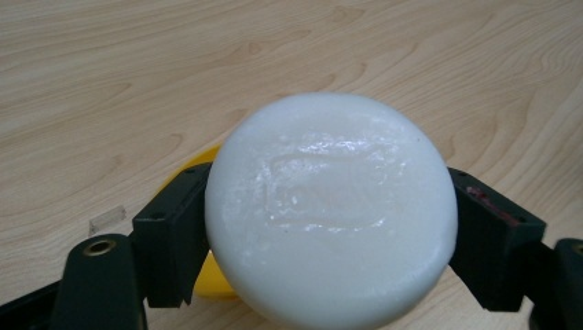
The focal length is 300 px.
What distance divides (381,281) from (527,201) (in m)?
0.21

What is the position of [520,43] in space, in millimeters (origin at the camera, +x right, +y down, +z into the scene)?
(231, -124, 299)

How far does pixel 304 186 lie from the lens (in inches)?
2.84

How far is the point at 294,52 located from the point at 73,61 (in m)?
0.18

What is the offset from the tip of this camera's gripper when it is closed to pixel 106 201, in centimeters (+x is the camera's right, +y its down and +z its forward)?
(-12.5, 1.5, 7.2)

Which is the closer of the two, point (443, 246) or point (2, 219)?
point (443, 246)

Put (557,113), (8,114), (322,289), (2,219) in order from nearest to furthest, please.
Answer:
(322,289), (2,219), (8,114), (557,113)

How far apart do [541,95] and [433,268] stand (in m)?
0.29

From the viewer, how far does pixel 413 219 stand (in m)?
0.07

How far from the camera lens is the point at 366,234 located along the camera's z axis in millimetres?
68

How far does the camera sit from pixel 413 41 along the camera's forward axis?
0.28m

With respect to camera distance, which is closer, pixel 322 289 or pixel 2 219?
pixel 322 289

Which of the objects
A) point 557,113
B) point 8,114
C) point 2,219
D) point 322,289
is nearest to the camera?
point 322,289

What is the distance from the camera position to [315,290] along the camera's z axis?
0.06m

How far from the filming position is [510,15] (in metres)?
0.32

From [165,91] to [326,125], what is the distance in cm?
19.1

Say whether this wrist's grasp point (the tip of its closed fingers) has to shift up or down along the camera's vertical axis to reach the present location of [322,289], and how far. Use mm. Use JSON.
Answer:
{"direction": "down", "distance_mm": 19}

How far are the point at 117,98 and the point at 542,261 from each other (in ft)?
0.83

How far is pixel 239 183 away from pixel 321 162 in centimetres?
2.1

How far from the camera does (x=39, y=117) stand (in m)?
0.21

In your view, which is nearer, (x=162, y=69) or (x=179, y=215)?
(x=179, y=215)

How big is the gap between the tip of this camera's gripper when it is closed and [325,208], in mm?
43

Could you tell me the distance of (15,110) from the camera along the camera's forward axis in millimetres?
210

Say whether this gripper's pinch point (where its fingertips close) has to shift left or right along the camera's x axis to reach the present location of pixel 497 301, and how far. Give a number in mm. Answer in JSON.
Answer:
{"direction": "right", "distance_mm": 39}

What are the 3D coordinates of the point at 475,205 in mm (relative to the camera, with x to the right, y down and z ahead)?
(46, 10, 75)

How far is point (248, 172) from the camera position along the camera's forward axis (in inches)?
2.92

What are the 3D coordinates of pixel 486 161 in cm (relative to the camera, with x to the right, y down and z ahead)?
(14.8, -0.3, 22.6)
